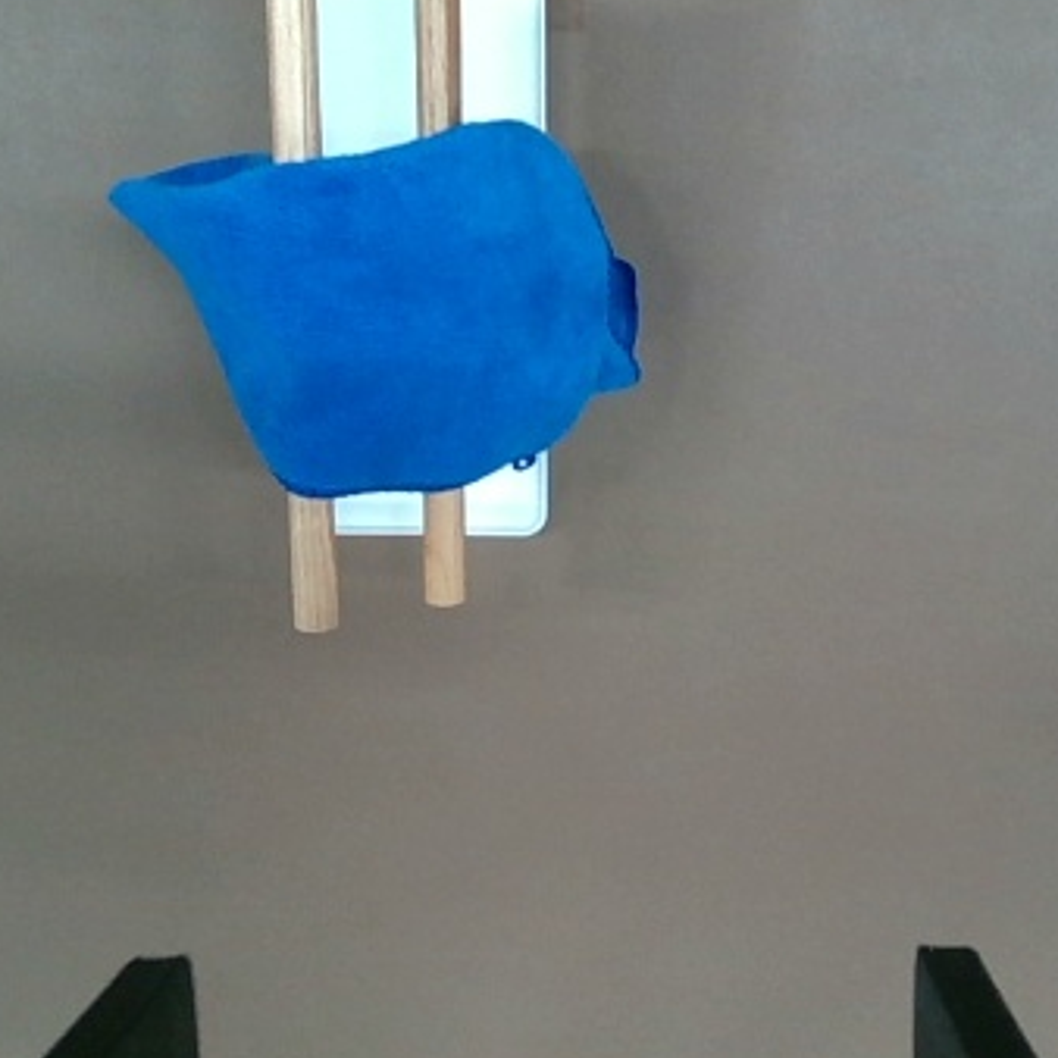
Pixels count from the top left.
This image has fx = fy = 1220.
How far should the jaws open to grab the blue towel?
4 in.
The blue towel is how far from the camera?
15 in.
